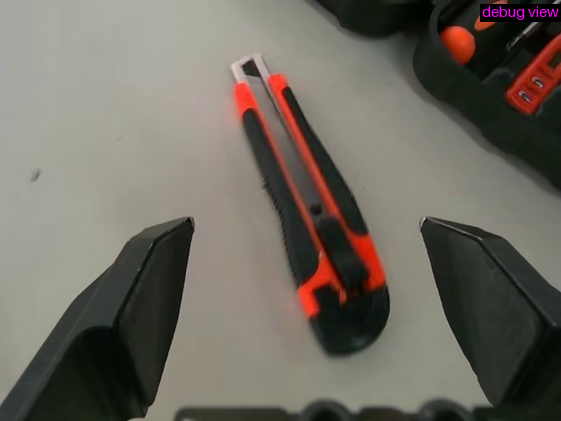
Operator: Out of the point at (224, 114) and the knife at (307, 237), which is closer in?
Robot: The knife at (307, 237).
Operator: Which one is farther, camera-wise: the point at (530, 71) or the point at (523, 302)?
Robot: The point at (530, 71).
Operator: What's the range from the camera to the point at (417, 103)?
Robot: 19.5 centimeters.
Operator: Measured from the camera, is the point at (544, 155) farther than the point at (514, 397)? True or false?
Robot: True.
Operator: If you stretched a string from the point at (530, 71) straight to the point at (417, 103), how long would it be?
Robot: 5.8 centimeters.
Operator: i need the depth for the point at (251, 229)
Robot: 16.1 centimeters.
